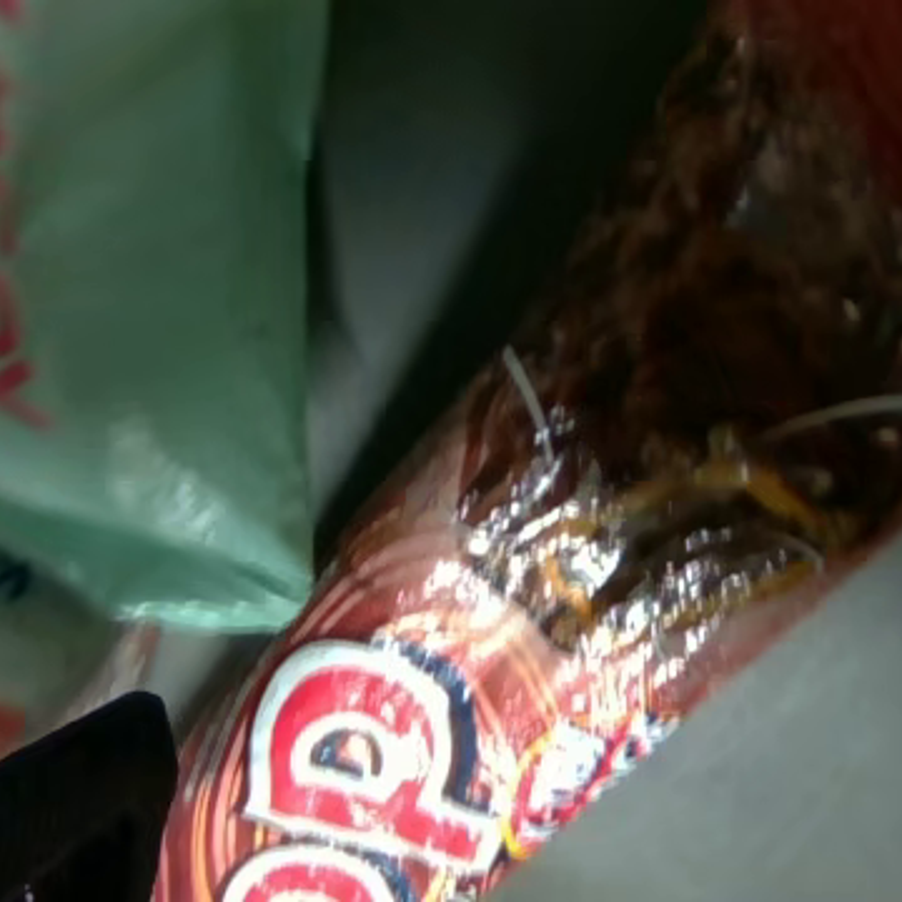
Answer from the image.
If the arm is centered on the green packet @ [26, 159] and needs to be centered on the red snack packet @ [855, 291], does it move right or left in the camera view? Right.
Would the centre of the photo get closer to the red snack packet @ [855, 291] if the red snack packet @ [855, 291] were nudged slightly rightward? No.
